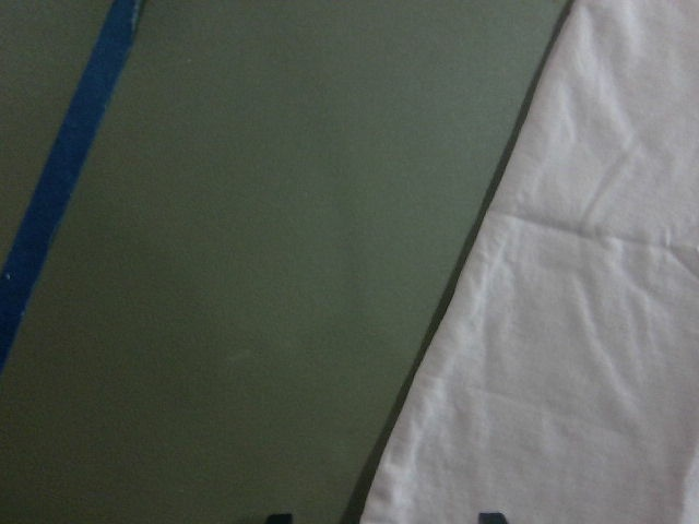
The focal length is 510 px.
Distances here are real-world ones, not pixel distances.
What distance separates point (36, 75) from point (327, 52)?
100 mm

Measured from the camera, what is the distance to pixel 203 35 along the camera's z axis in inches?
7.14

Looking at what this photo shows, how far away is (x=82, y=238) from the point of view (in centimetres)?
17.0

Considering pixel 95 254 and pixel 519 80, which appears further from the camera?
pixel 519 80

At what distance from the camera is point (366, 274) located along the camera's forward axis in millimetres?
189

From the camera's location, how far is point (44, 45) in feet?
0.555

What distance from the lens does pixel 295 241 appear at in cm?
18.5

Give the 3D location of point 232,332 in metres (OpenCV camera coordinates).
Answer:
(-0.041, 0.024, 0.179)

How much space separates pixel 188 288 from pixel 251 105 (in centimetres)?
7.0

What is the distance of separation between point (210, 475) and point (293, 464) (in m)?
0.028

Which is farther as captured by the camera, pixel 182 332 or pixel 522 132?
pixel 522 132

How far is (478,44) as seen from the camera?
0.204 m

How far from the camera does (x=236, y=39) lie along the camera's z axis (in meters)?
0.184

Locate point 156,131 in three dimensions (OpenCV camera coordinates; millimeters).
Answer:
(-67, -46, 176)

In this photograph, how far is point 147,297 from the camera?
0.174 m

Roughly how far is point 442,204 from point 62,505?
168 mm

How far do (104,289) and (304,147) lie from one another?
0.085m

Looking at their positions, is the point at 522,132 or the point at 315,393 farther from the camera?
the point at 522,132

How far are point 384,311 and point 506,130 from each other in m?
0.089

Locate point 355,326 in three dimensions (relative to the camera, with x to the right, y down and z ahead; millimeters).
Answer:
(2, 23, 187)

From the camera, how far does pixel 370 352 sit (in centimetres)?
18.7
